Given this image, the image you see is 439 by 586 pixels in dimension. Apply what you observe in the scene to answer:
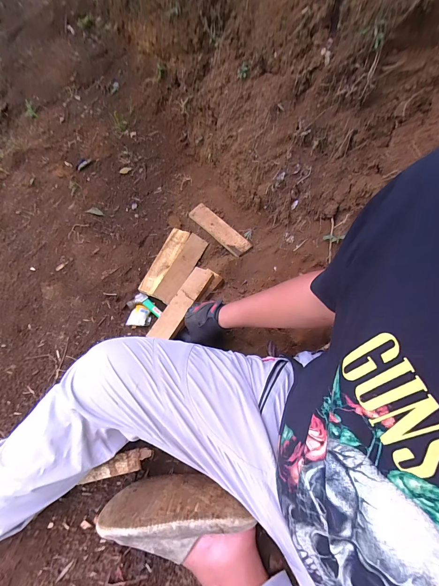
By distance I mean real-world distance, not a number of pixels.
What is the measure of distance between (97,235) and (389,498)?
38.89 inches

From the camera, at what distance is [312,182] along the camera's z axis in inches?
30.02

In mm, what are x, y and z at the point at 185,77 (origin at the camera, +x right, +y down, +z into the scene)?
(-121, -764, 987)

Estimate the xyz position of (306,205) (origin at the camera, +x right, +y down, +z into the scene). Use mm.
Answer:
(247, -247, 783)

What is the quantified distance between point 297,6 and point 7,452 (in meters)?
1.16

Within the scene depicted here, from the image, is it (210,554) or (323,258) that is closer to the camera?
(210,554)

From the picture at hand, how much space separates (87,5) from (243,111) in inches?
55.36

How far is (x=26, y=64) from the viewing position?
137.3cm

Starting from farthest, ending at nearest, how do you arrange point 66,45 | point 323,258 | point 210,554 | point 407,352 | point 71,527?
point 66,45, point 323,258, point 71,527, point 210,554, point 407,352

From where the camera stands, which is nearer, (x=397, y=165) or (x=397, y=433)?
(x=397, y=433)

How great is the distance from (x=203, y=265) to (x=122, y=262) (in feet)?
0.89

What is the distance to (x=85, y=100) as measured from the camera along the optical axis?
1.29 metres

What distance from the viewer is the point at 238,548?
1.538 ft

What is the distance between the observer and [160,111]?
1146 millimetres

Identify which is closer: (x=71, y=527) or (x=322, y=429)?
(x=322, y=429)

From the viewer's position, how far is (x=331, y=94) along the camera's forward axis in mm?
666

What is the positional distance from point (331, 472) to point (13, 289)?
37.14 inches

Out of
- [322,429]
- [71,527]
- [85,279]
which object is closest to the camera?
[322,429]

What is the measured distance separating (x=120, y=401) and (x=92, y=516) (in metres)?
0.27

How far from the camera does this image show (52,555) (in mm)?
504

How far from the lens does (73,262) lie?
2.933 feet

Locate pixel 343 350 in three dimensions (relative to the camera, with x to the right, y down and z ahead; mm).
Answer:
(117, 54, 262)

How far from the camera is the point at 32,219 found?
101.6cm
